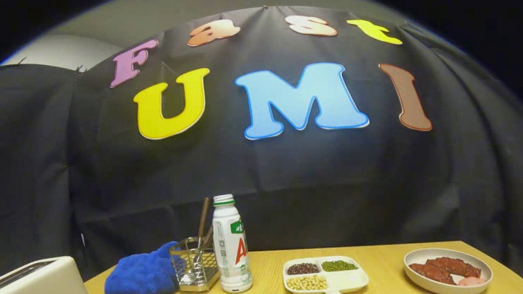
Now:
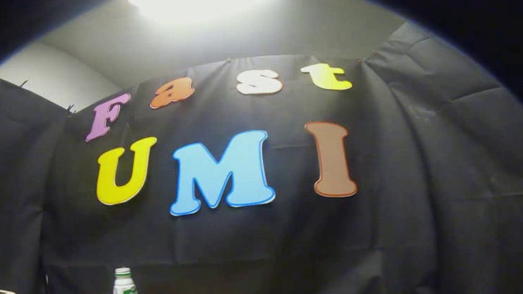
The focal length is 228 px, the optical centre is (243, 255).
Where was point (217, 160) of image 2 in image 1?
[294, 86]
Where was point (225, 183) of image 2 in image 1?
[309, 106]
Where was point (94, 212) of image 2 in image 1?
[139, 150]
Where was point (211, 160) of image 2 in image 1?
[287, 85]
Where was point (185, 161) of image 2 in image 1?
[253, 87]
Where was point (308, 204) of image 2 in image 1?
[393, 134]
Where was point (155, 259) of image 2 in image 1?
[233, 189]
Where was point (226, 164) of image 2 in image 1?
[306, 89]
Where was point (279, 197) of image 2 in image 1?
[371, 123]
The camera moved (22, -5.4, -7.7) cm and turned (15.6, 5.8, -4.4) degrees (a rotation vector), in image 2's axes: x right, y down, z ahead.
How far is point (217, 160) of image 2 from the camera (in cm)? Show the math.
In image 1: (294, 86)
Lens distortion: too large to triangulate
Depth ≈ 70.2 cm
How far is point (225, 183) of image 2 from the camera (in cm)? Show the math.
In image 1: (309, 106)
Lens distortion: too large to triangulate
Depth ≈ 69.6 cm
